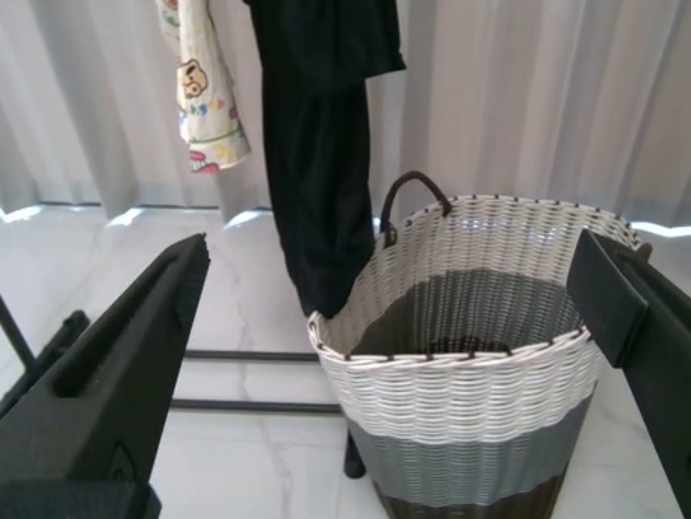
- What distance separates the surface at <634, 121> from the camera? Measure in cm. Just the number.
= 137.3
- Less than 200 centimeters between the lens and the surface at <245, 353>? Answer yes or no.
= yes
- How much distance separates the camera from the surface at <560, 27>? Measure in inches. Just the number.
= 49.3
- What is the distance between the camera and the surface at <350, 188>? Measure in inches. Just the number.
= 24.1
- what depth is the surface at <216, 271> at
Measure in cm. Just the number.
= 141.6
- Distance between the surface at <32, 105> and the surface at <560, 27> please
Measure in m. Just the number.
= 1.598
